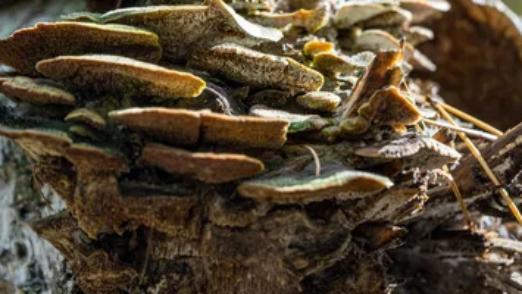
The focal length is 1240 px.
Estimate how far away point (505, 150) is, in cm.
35.6
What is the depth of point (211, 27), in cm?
34.3
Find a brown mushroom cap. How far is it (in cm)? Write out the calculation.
Position in the image: (190, 27)
Edge pixels: (72, 16), (281, 34)
Size in pixels = sqrt((281 - 72)**2 + (34 - 16)**2) = 210 px
True size ~ 5.8 cm
Distance from the camera = focal length * true size / size in pixels = 1240 * 5.8 / 210 = 34.2 cm
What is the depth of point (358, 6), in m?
0.389
